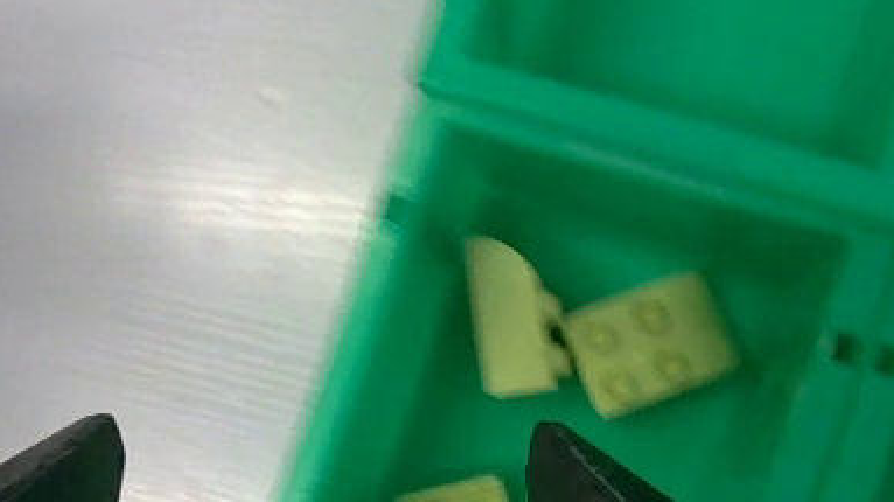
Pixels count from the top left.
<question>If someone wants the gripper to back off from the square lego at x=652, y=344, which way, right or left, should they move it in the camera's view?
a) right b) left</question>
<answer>b)</answer>
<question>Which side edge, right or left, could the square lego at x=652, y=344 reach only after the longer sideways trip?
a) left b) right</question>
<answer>a)</answer>
